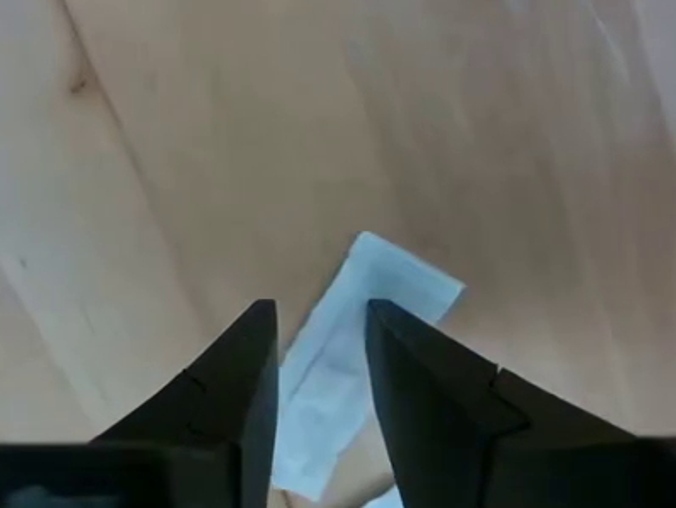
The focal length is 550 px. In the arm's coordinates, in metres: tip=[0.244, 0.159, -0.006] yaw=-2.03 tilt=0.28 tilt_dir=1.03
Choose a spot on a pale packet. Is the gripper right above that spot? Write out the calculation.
Pale packet: at (340, 362)
Spot straight below the gripper: (337, 330)
Gap right in the image ≈ 0.000 m
Gap up in the image ≈ -0.008 m
Image right, in the arm's axes = (cos(yaw), sin(yaw)) = (cos(-2.03), sin(-2.03)) = (-0.443, -0.896)
Image up, in the arm's axes = (-sin(yaw), cos(yaw)) = (0.896, -0.443)
Move = gap right × image right + gap up × image up = 0.000 × (-0.443, -0.896) + (-0.008) × (0.896, -0.443) = (-0.007, 0.004) m
Goal = tip + move = (0.244, 0.159) + (-0.007, 0.004) = (0.237, 0.163) m
Length of the move = √((-0.007)² + 0.004²) = 0.008 m
Lined up (within 0.02 m)? 0.008 < 0.02, so yes
